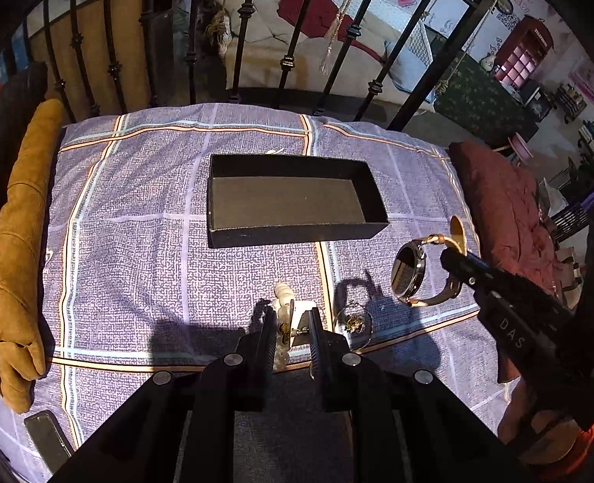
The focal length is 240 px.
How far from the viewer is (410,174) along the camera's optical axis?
0.37m

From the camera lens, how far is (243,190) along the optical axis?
0.28 metres

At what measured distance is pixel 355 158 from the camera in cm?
35.1

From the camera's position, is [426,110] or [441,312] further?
[426,110]

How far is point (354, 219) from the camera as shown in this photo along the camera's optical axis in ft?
1.00

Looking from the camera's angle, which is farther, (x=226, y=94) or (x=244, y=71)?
(x=226, y=94)

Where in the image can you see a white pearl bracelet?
(283, 298)

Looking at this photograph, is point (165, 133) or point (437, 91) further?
point (437, 91)

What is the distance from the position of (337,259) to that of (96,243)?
28.6 centimetres

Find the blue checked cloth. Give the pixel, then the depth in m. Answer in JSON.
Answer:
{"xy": [140, 233], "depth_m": 0.217}

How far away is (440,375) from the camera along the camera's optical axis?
9.05 inches

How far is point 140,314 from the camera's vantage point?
0.602ft

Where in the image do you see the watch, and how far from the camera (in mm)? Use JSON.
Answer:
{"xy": [408, 273], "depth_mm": 152}

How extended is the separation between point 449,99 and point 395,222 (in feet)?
7.27

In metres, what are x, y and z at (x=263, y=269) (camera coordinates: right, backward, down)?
(-0.035, -0.244, 0.029)

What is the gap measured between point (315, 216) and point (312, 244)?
0.125 ft

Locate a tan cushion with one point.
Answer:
(20, 256)

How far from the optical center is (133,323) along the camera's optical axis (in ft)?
0.59

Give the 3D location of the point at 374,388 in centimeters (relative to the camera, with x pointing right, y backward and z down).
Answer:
(2.4, -6.1, 4.5)

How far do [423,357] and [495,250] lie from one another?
9.51 inches

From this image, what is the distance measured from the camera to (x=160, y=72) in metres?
0.74

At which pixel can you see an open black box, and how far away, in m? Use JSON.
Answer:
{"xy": [290, 200], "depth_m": 0.289}
